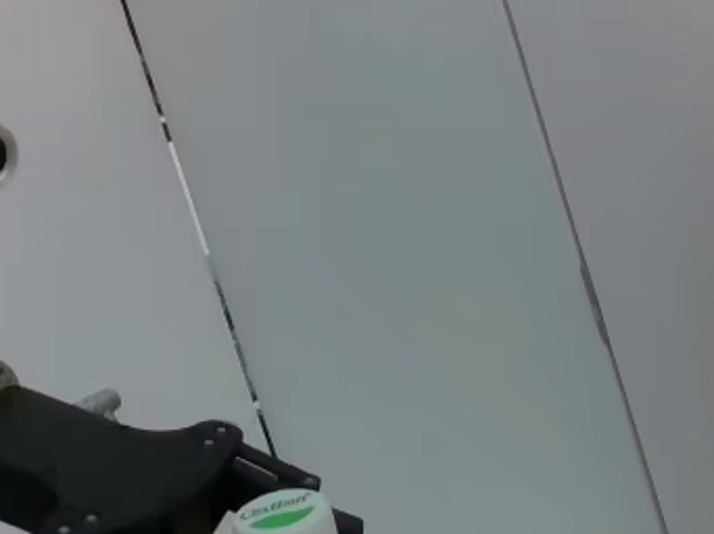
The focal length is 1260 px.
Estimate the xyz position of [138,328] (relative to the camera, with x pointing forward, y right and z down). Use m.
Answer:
(1.003, -0.170, 0.049)

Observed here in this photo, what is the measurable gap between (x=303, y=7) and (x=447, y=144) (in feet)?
0.512

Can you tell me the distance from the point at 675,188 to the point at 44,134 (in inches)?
20.64

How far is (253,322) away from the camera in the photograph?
1018 millimetres

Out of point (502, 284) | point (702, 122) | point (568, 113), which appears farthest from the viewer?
point (502, 284)

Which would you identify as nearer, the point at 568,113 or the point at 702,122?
the point at 702,122

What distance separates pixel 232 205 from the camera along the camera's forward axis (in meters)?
0.997

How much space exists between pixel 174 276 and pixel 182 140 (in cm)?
10.8

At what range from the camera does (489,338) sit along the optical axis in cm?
80.1

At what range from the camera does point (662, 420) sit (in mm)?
701

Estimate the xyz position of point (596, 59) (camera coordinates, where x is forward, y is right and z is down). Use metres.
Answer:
(0.680, 0.128, -0.111)

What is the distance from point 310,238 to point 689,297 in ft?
1.114

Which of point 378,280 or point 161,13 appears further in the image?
point 161,13

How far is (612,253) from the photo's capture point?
2.304 feet

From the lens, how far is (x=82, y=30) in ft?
3.348

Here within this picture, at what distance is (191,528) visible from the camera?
0.425 meters

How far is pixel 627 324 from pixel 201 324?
427 mm

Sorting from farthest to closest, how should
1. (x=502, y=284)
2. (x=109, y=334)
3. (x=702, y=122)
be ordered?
(x=109, y=334) > (x=502, y=284) > (x=702, y=122)

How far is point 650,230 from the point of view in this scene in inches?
26.65

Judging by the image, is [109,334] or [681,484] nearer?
[681,484]

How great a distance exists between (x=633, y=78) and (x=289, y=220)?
0.347 m

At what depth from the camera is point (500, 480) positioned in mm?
827

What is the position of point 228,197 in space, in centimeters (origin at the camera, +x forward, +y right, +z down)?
(99.9, -9.9, -5.4)
